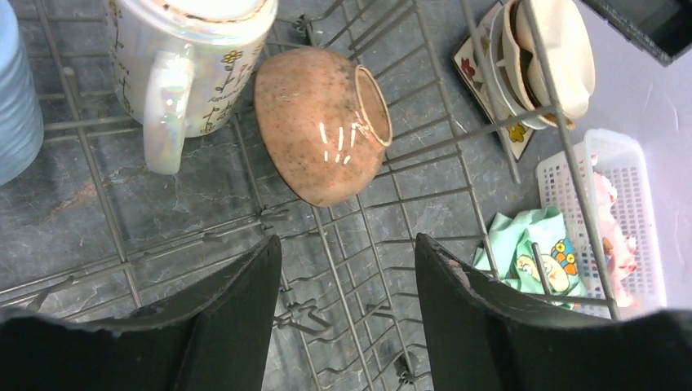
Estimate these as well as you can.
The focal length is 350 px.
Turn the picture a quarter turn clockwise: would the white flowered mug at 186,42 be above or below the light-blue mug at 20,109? below
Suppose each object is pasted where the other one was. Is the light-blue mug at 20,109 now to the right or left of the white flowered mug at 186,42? right
